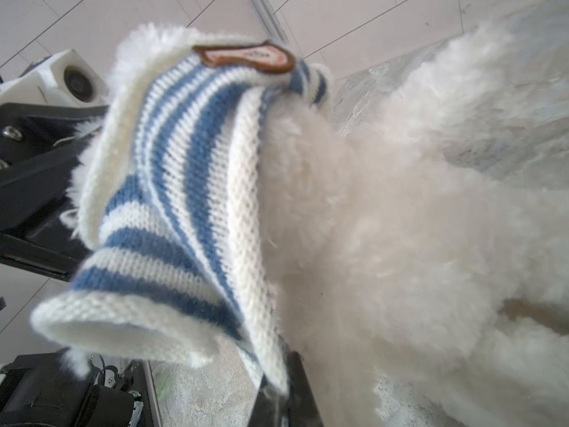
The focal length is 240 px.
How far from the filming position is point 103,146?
72mm

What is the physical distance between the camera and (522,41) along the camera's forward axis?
0.33 m

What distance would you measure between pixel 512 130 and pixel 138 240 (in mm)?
348

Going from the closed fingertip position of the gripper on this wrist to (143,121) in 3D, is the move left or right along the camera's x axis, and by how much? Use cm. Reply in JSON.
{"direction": "left", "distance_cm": 3.8}

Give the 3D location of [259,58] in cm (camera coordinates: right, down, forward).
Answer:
(-0.8, -4.4, 7.7)

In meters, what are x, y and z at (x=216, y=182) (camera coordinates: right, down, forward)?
(-0.019, -0.008, 0.065)

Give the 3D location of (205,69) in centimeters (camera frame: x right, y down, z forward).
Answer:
(-2.3, -3.9, 7.2)

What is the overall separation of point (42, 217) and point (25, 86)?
104 mm

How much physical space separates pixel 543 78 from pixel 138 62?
15.51 inches

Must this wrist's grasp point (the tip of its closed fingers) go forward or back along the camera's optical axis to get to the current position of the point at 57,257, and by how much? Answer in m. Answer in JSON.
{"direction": "forward", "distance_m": 0.038}

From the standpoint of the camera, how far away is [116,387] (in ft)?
1.16

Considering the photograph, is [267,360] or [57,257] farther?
[57,257]

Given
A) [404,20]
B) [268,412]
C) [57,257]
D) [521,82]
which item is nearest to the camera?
[268,412]

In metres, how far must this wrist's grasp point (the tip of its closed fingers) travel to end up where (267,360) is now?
0.03

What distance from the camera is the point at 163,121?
0.07 m

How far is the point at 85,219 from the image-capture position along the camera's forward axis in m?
0.08

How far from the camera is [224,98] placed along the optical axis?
0.222 ft

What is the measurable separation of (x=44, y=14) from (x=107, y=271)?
0.66 meters

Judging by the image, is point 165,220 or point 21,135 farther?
point 21,135

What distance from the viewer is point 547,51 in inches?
11.69

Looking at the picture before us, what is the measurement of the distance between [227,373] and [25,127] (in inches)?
10.94

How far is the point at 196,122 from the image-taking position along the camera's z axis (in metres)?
0.07

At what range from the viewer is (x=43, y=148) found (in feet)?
0.43

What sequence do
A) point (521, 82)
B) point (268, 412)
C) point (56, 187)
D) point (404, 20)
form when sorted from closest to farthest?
point (268, 412) → point (56, 187) → point (521, 82) → point (404, 20)

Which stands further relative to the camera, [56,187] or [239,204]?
[56,187]

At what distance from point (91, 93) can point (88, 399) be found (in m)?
0.32

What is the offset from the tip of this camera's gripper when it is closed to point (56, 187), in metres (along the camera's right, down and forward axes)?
(-0.102, -0.068, 0.018)
